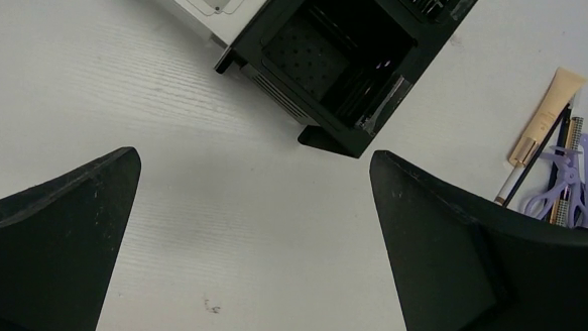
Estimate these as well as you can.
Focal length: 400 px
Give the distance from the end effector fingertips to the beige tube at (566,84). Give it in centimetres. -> roughly 43.0 cm
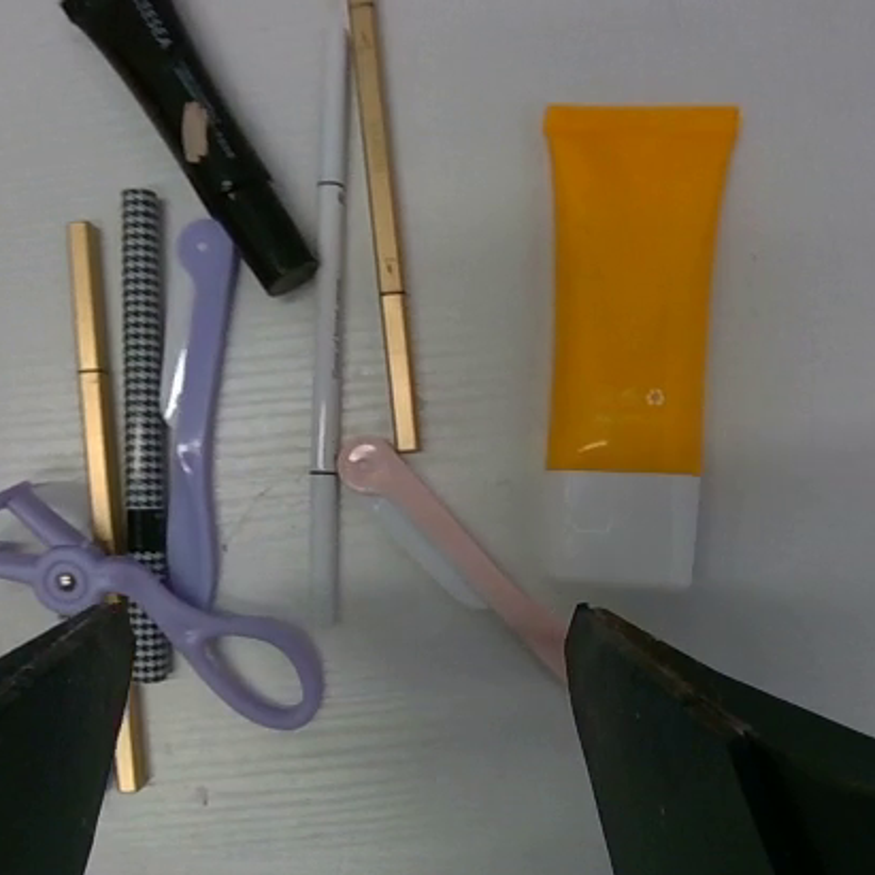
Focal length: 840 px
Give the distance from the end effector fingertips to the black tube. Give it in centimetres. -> roughly 15.7 cm
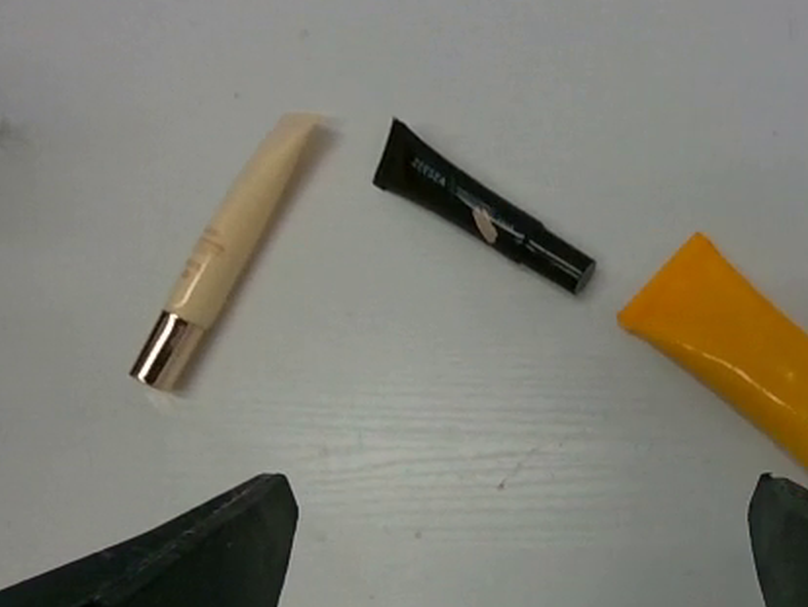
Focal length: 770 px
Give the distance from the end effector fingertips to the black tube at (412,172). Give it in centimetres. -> roughly 18.2 cm
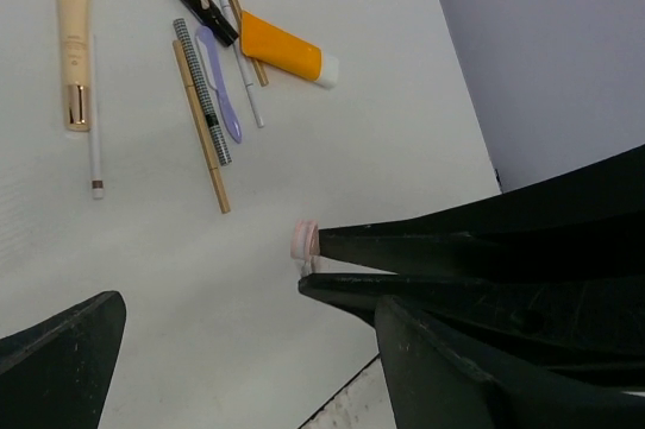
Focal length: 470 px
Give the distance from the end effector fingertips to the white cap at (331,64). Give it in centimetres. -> roughly 39.8 cm
